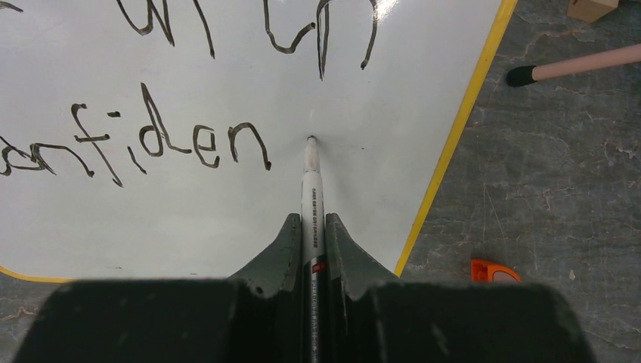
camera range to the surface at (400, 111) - 17 cm.
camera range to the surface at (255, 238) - 25 cm.
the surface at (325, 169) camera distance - 20 cm.
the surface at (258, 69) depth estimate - 16 cm.
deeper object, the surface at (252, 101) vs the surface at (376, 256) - The surface at (376, 256).
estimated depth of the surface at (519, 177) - 35 cm.
